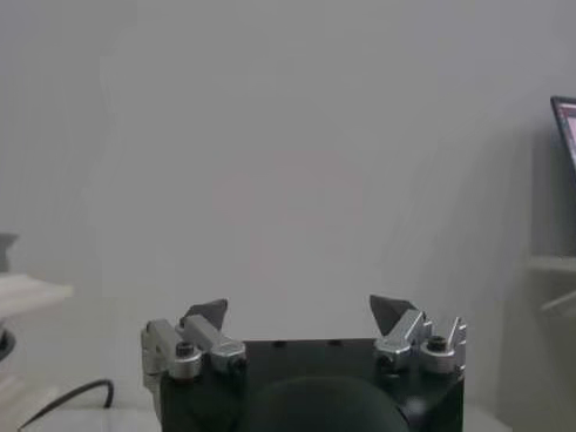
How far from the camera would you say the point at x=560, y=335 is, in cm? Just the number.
53.7
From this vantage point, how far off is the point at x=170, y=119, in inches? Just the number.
19.8
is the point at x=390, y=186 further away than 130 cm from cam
no
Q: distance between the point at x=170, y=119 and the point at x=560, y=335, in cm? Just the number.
61.4
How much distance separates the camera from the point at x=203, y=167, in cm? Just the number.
50.6
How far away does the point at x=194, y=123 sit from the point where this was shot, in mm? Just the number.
507
